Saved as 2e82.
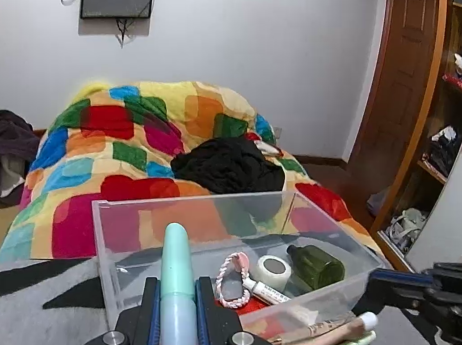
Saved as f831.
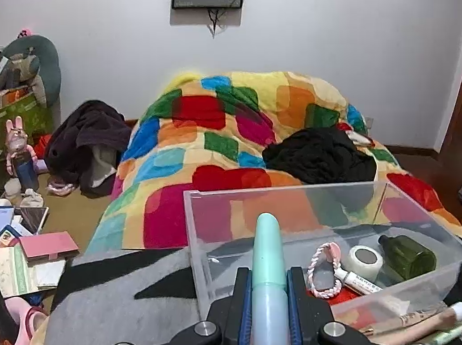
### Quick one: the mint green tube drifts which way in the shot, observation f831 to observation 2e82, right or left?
left

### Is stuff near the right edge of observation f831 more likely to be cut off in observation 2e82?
no

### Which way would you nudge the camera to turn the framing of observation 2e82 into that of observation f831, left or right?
left

